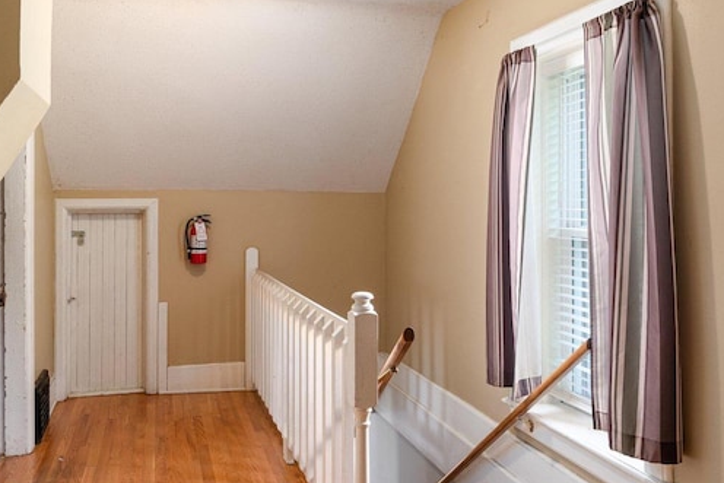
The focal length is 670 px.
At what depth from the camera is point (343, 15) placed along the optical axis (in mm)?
3756

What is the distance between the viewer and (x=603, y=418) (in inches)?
91.0

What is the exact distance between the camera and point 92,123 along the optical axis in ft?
13.6

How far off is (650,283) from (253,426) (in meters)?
2.74

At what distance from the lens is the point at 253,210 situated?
4954 millimetres

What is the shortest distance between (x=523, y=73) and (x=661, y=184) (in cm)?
99

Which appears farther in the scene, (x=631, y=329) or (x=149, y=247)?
(x=149, y=247)

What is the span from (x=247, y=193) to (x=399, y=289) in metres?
1.33

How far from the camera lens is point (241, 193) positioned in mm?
4918

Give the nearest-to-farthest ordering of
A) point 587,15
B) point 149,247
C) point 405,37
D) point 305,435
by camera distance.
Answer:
point 587,15 < point 305,435 < point 405,37 < point 149,247

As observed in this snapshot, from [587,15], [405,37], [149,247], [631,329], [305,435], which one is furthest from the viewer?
[149,247]

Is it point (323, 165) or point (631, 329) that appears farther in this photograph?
point (323, 165)

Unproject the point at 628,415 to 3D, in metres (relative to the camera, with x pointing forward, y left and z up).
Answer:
(2.17, -0.85, -0.55)

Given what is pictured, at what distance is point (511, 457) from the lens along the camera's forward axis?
3.06 metres

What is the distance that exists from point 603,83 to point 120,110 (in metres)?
2.94

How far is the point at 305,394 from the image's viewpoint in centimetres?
311

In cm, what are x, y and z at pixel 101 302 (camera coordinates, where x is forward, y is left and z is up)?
(479, 190, -45)

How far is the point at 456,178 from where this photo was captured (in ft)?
12.2

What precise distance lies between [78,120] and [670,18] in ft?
11.1

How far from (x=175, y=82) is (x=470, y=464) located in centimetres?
273

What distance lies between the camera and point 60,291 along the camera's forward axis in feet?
14.9

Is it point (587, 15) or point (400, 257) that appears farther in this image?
point (400, 257)

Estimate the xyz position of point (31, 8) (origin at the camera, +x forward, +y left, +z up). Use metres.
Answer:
(1.74, 0.88, 0.62)
